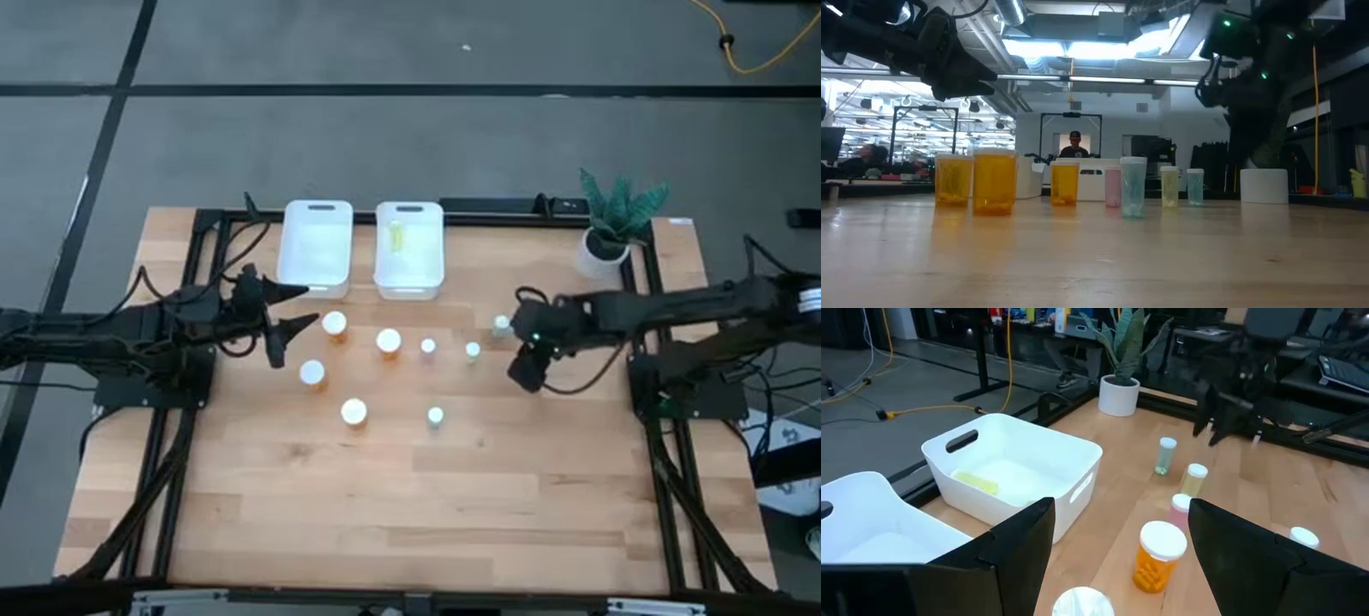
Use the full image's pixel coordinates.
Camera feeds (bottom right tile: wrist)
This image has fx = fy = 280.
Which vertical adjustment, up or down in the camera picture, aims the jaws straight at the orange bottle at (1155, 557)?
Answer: down
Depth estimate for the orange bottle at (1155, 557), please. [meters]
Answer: 0.253 meters
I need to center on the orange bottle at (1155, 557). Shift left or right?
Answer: right
